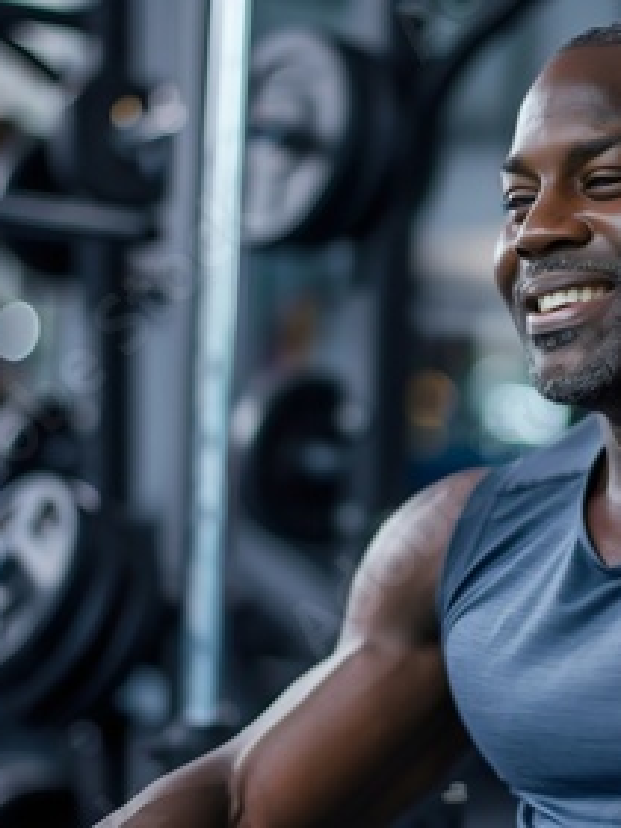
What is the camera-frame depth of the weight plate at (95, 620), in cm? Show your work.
Opposite edges: (139, 524), (52, 722)
Real span across the view ≈ 28.6 cm
Apparent span = √((139 − 52)² + (722 − 524)²) = 216 px
Focal length ≈ 1800 px
Depth = focal length × real span ÷ apparent span = 1800 × 28.6 ÷ 216 = 238.3 cm
